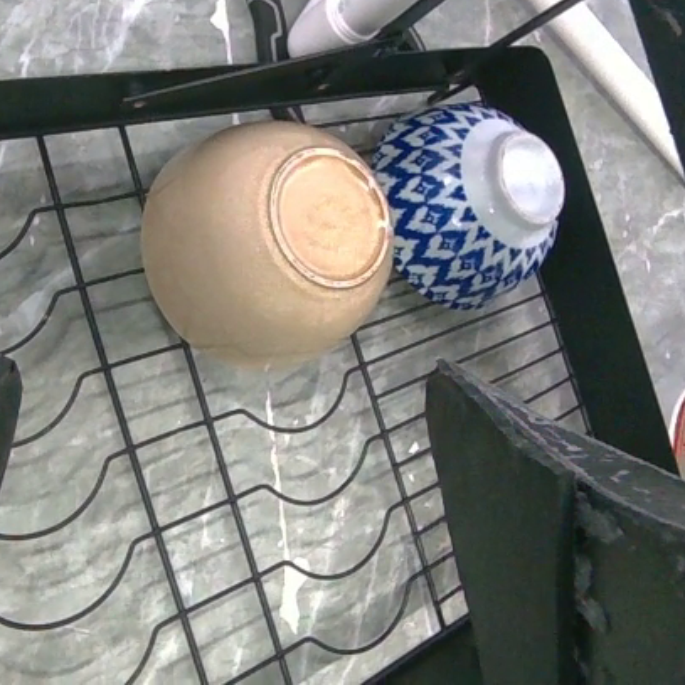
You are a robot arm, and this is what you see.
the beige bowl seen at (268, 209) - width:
0.103m
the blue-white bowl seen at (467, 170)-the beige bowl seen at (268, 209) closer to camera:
the beige bowl
